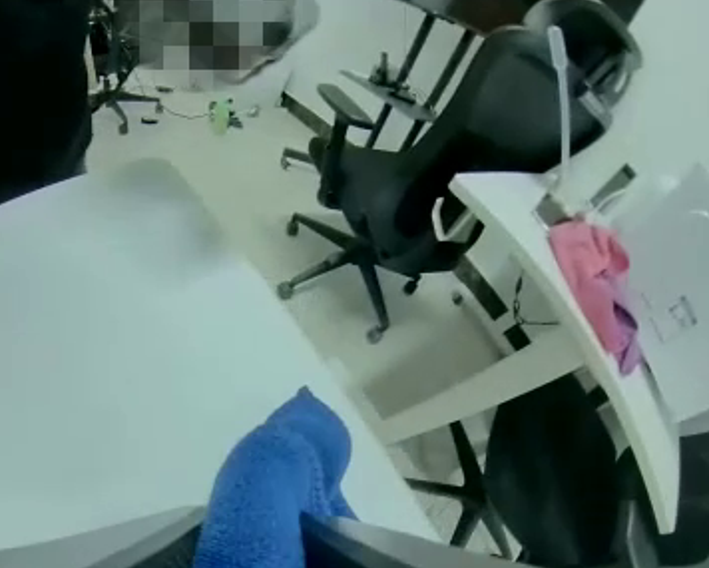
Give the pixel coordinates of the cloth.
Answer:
[265,551]

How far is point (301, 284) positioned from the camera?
46.96 inches

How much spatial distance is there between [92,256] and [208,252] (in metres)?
0.08

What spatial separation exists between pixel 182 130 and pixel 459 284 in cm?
175.2

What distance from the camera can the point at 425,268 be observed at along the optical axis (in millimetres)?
939

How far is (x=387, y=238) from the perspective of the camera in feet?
2.74

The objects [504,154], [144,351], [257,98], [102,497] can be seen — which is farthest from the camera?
[257,98]

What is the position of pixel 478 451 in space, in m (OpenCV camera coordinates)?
(0.557, 0.657, 1.144)

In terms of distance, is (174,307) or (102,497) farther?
(174,307)

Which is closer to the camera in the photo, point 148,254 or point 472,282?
point 148,254

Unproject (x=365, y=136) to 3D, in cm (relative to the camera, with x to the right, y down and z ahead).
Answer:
(9.4, -89.9, 187.6)

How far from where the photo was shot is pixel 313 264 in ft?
4.18

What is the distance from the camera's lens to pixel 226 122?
5.334 feet

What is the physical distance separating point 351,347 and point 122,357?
1.03m

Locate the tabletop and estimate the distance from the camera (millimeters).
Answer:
(28, 401), 80 millimeters

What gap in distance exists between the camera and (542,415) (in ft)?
1.87

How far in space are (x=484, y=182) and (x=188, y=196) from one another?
42.5 centimetres

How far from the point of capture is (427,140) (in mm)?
695

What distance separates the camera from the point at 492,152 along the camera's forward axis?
26.92 inches
